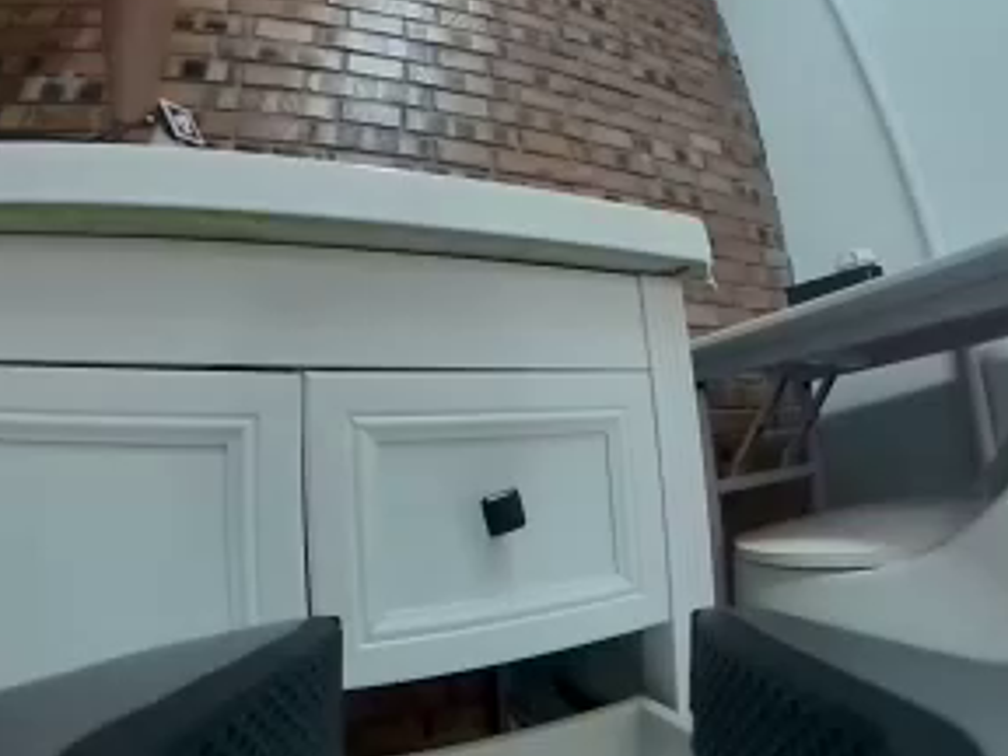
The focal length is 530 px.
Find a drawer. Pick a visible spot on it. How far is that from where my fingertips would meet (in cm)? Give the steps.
Where the fingertips would meet: pixel (536, 584), depth ≈ 11.0 cm
Drawer: pixel (428, 593), depth ≈ 35.3 cm
Ahead = object depth - fingertip depth = 35.3 - 11.0 = 24.3 cm
Right of the fingertips ≈ -5.9 cm
Down from the fingertips ≈ 12.6 cm
Distance = sqrt(ahead^2 + right^2 + down^2) = sqrt(24.3^2 + (-5.9)^2 + 12.6^2) = 28.0 cm
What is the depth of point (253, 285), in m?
0.35
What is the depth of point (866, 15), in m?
0.95
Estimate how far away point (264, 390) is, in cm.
34.0
